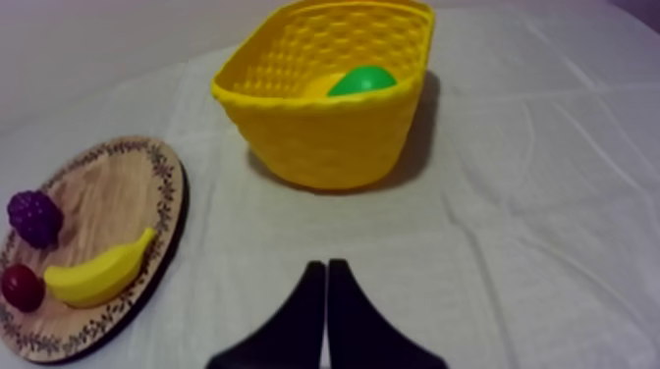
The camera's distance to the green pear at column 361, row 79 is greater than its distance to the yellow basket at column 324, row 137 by 7.6 cm.
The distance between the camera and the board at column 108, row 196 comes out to 37.8 cm.
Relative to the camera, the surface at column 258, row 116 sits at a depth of 27.7 cm.
